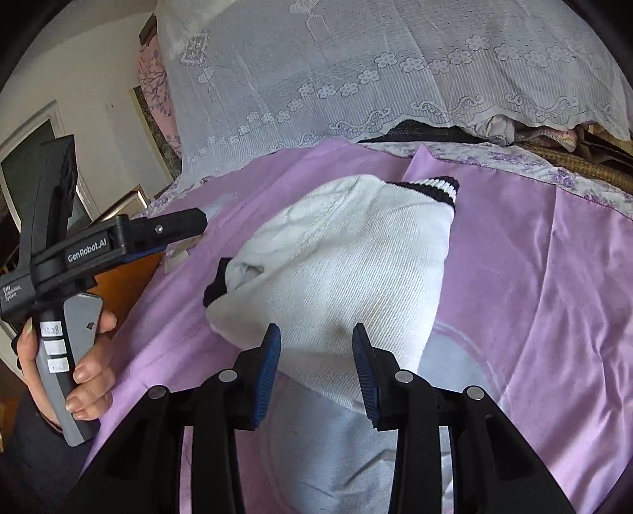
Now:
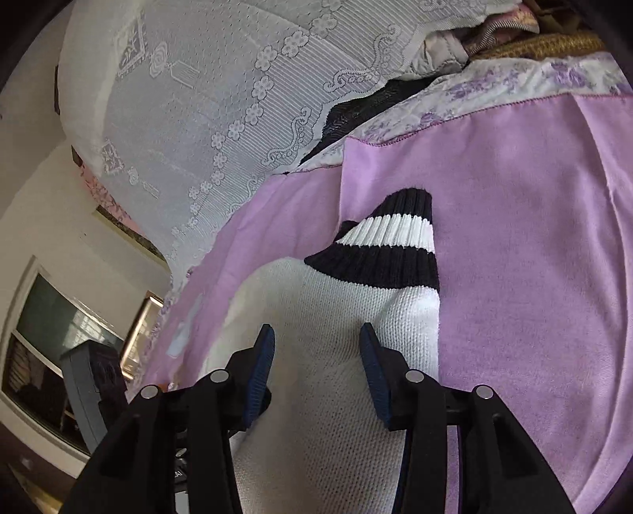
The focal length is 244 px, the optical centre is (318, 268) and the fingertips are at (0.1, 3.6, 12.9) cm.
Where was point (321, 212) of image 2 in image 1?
[381, 175]
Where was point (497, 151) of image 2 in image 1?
[504, 189]
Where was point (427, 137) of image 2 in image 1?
[467, 168]
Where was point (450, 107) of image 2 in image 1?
[487, 161]
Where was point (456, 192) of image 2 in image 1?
[472, 200]
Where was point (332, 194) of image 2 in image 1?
[394, 170]
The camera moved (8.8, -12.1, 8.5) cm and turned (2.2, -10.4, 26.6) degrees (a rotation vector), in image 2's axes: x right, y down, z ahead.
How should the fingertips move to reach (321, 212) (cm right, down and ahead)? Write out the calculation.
In image 1: (381, 175)
Lens distortion: too large to triangulate
Estimated depth ≈ 27.6 cm
Right of the camera ≈ 0.4 cm
Down from the camera ≈ -6.5 cm
From the fingertips = (right, down, depth) - fingertips = (0.4, -6.5, 27.6) - (0.1, 3.6, 12.9) = (0.3, -10.1, 14.7) cm
Between the fingers? no
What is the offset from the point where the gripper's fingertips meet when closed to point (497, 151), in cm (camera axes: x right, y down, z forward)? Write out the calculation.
In image 1: (504, 189)
Lens distortion: too large to triangulate
Estimated depth ≈ 11.9 cm
Right of the camera ≈ 12.4 cm
Down from the camera ≈ -8.1 cm
From the fingertips = (right, down, depth) - fingertips = (12.4, -8.1, 11.9) - (0.1, 3.6, 12.9) = (12.3, -11.7, -1.0) cm
Between the fingers? no
